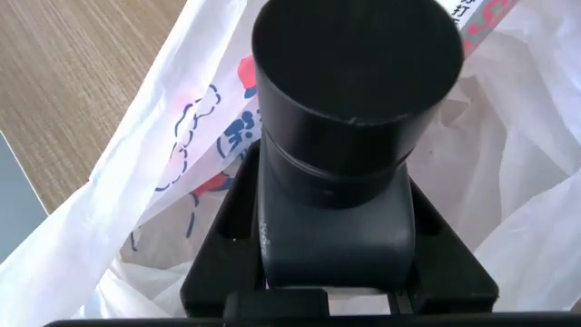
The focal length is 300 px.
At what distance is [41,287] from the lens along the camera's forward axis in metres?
0.098

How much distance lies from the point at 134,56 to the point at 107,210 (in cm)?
17.9

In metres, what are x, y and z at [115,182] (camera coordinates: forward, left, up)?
(0.115, 0.066, -0.008)

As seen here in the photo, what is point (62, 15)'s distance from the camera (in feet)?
0.848

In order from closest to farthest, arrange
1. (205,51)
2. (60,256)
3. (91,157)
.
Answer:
1. (60,256)
2. (205,51)
3. (91,157)

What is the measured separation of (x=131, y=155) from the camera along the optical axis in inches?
4.66

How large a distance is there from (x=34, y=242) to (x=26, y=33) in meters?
0.244

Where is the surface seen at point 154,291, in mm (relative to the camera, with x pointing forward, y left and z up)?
(187, 84, -83)

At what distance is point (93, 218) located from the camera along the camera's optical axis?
0.360ft

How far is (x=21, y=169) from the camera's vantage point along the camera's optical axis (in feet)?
0.685

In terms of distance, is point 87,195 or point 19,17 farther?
point 19,17

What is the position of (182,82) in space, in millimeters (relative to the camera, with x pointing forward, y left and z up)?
(137, 48, 37)

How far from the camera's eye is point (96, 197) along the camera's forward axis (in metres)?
0.111

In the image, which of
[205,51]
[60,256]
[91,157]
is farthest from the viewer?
[91,157]

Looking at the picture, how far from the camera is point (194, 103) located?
146 mm

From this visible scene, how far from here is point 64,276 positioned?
103mm

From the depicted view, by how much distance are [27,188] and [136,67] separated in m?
0.117

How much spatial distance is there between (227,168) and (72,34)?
0.185m

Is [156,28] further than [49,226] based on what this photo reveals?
Yes

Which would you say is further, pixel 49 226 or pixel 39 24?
pixel 39 24

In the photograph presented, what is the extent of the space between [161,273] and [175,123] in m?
0.112

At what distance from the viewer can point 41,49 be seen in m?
0.245

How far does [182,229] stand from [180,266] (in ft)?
0.080
